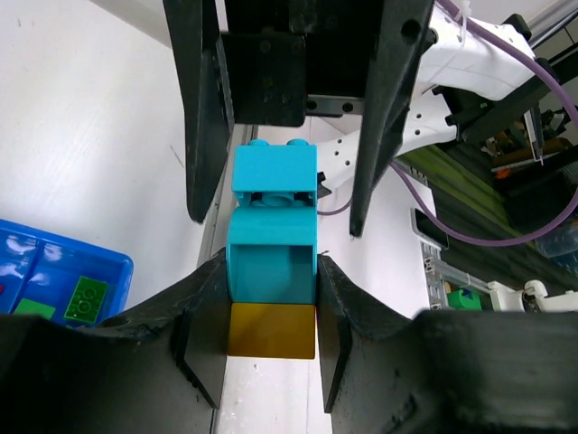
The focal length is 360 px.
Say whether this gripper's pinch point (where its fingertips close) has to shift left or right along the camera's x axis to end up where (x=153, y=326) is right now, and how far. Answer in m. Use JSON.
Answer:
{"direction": "left", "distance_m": 0.020}

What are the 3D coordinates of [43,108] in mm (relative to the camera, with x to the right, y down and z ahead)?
(-331, -150, 473)

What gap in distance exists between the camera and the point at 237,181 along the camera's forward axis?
13.3 cm

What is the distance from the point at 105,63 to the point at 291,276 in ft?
1.92

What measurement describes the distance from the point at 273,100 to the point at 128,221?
370mm

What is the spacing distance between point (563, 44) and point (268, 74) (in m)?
3.61

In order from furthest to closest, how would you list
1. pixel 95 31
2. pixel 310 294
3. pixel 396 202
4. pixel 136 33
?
pixel 396 202, pixel 136 33, pixel 95 31, pixel 310 294

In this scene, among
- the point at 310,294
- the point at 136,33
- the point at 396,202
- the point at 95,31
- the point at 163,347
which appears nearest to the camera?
the point at 163,347

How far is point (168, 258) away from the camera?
1.636 ft

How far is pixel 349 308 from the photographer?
0.282 ft

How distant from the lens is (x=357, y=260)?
736mm

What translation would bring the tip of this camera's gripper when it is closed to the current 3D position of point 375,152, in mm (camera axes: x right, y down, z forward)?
(39, -42, -14)

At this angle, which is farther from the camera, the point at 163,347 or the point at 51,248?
the point at 51,248

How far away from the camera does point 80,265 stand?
1.268ft

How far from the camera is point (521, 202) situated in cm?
399.4

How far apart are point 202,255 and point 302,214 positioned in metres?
0.43

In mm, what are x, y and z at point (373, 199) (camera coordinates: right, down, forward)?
(204, -50, 858)

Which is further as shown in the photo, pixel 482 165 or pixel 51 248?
pixel 482 165

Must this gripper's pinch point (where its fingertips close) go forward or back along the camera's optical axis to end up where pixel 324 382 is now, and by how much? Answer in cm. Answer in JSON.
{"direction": "back", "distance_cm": 4.1}

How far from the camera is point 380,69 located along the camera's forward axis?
0.13m

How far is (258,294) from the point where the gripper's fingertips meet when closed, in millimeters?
21

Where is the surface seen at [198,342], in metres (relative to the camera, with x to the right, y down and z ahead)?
(-0.023, 0.031, 0.089)

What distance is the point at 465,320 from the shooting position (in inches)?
1.31

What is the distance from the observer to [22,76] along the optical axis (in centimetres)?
47.3

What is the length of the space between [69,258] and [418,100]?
0.46 metres

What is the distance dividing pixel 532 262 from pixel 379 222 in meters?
3.94

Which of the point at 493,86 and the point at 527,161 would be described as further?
the point at 527,161
